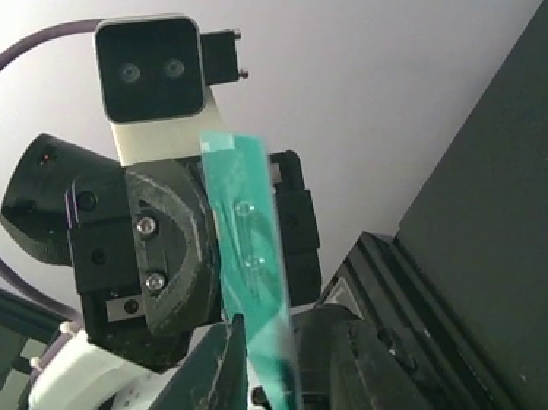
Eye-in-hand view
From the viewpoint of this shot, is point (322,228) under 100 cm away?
Yes
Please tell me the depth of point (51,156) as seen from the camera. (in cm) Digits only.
29.5
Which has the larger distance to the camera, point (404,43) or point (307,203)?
point (404,43)
